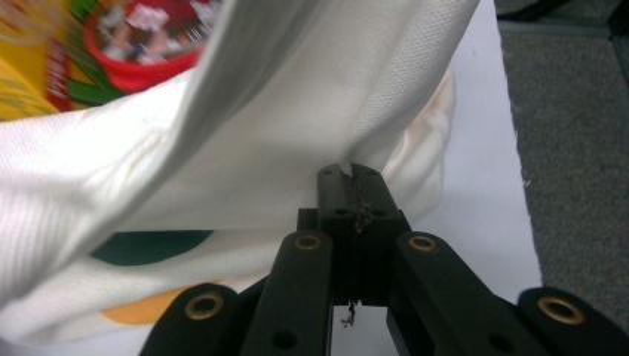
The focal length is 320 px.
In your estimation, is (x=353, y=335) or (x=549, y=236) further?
(x=549, y=236)

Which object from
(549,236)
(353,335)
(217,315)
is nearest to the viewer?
(217,315)

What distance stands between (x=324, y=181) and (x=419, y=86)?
42 millimetres

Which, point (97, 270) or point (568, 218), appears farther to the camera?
point (568, 218)

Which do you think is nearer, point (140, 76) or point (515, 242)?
point (140, 76)

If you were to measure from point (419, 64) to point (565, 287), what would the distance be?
2.765ft

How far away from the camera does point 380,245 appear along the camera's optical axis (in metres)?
0.08

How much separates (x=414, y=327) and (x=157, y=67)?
107 mm

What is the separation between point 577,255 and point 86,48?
3.103 ft

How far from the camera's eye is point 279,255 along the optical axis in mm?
68

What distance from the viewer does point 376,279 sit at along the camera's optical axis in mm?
79

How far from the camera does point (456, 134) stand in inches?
6.65

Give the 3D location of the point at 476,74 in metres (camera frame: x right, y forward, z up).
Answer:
(0.096, 0.187, 0.061)

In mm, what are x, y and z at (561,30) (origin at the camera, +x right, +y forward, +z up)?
(838, 1079, 502)

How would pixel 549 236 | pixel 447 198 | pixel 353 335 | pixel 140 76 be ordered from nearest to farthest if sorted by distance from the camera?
pixel 140 76 < pixel 353 335 < pixel 447 198 < pixel 549 236

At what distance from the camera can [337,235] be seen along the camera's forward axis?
78 mm

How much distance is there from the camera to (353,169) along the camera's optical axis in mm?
108

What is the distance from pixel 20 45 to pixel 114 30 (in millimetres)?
28

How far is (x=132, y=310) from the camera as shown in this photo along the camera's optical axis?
0.14 meters

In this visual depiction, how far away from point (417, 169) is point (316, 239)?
85mm

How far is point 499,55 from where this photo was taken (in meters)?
0.19

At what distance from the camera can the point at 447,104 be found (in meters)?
0.16

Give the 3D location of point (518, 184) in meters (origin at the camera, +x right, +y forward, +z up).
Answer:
(0.097, 0.151, -0.003)
